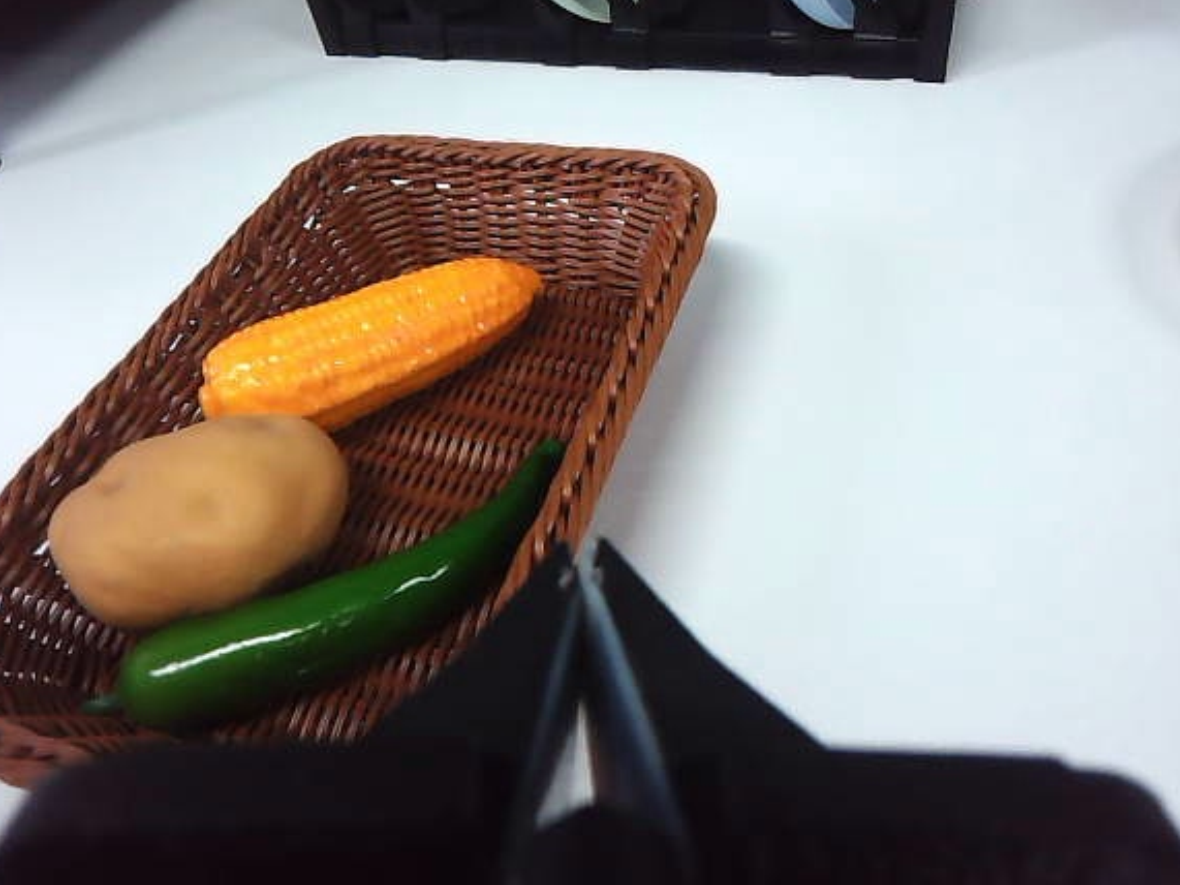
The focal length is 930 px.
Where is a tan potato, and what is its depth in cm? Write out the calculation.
Location: (197, 513)
Edges: (176, 432), (227, 604)
Span in pixels = √((227 − 176)² + (604 − 432)²) = 179 px
Real span ≈ 6.0 cm
Depth = focal length × real span ÷ span in pixels = 930 × 6.0 ÷ 179 = 31.2 cm
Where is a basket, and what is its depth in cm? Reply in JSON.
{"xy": [9, 656], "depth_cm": 29.5}
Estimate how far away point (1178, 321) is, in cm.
37.8
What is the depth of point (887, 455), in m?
0.354
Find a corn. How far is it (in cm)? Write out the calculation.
Location: (329, 362)
Edges: (201, 407), (531, 298)
Span in pixels = √((531 − 201)² + (407 − 298)²) = 348 px
Real span ≈ 13.3 cm
Depth = focal length × real span ÷ span in pixels = 930 × 13.3 ÷ 348 = 35.5 cm
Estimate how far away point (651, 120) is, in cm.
54.2
